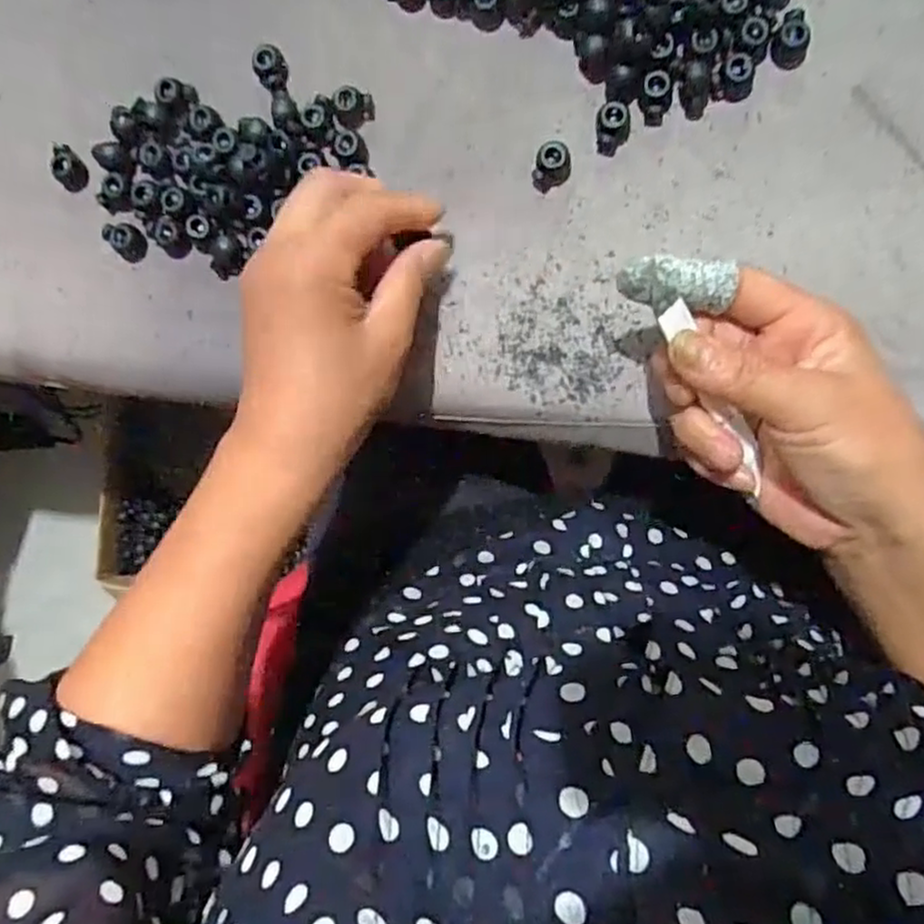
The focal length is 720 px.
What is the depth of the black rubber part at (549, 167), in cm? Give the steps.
Edges: (547, 141), (546, 193)
Physical size: about 2.4 cm
Size in the image = sqrt((547 - 546)^2 + (193 - 141)^2) = 52 px
Depth = focal length * physical size / size in the image = 720 * 2.4 / 52 = 33.2 cm
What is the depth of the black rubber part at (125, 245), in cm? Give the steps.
Edges: (106, 224), (142, 259)
Physical size: about 2.5 cm
Size in the image = sqrt((142 - 106)^2 + (259 - 224)^2) = 50 px
Depth = focal length * physical size / size in the image = 720 * 2.5 / 50 = 36.0 cm
